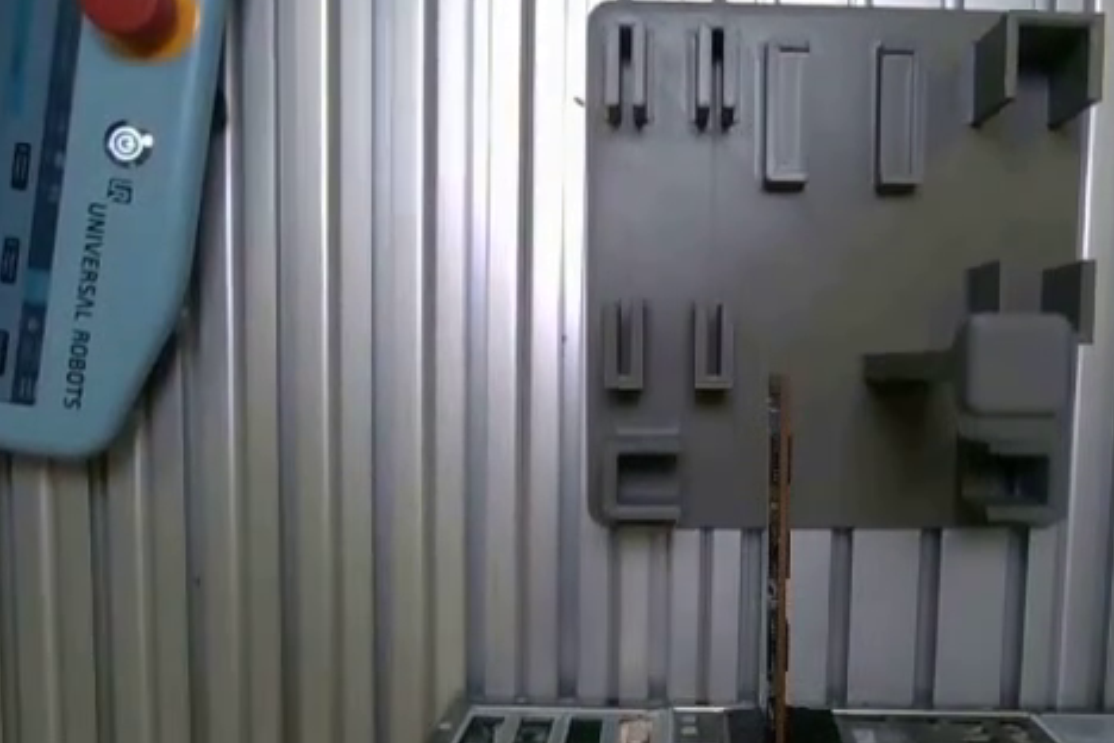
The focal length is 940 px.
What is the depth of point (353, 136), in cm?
38.6
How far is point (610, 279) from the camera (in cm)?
38.7
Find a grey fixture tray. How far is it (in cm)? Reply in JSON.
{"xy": [834, 194], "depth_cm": 38.8}
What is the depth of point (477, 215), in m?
0.39
